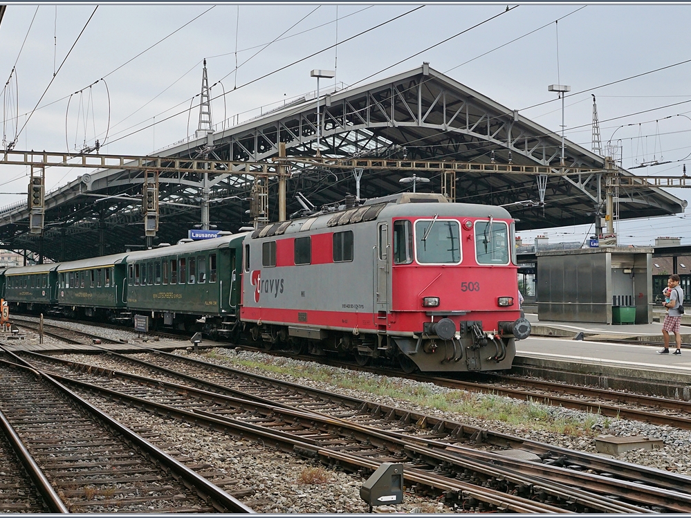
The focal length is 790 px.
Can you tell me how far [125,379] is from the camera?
1612cm

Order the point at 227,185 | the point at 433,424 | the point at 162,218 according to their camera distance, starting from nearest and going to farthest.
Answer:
the point at 433,424
the point at 227,185
the point at 162,218

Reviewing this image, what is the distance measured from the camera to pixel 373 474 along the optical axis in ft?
21.4

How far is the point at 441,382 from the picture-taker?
14173 mm

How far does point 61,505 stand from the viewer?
6616 millimetres

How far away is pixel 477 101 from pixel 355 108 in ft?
19.7

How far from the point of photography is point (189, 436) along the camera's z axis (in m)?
10.0

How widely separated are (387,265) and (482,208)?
2.24m

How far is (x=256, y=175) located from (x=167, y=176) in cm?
1891

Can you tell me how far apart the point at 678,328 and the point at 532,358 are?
127 inches

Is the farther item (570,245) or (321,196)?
(570,245)

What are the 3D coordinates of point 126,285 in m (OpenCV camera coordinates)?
(-8.99, 1.11, 32.62)

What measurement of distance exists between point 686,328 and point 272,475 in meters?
21.2

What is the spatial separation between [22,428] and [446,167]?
23928 mm

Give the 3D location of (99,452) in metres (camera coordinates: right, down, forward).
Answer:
(-2.84, 2.23, 9.15)

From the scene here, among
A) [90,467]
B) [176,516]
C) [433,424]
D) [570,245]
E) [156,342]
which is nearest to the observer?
[176,516]

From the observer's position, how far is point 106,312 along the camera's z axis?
124ft

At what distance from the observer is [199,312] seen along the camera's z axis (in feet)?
80.6

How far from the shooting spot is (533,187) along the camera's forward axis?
44223 millimetres

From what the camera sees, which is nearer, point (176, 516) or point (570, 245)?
point (176, 516)

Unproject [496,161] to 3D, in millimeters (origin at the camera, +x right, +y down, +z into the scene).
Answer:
(8590, -5557, 45191)

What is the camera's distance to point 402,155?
4497 centimetres
